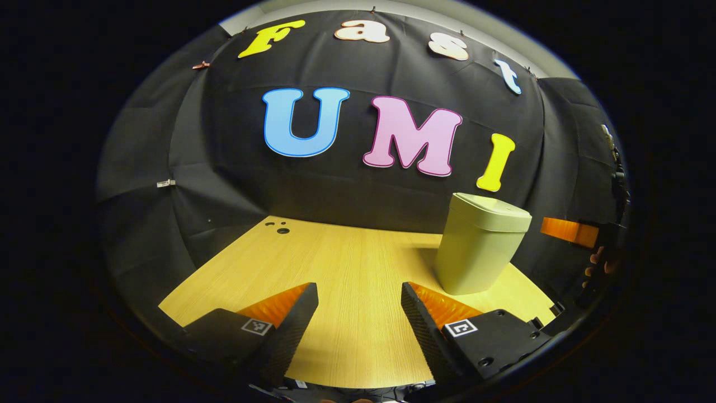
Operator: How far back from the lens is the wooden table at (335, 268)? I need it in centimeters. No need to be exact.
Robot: 50 centimeters
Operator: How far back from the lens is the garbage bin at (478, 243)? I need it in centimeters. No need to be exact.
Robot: 34 centimeters
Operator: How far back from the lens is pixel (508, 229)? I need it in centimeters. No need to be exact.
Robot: 31 centimeters
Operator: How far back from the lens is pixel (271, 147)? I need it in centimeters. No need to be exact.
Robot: 59 centimeters
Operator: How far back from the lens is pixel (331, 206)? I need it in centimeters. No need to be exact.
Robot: 74 centimeters
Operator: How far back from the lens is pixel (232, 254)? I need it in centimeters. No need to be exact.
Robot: 45 centimeters
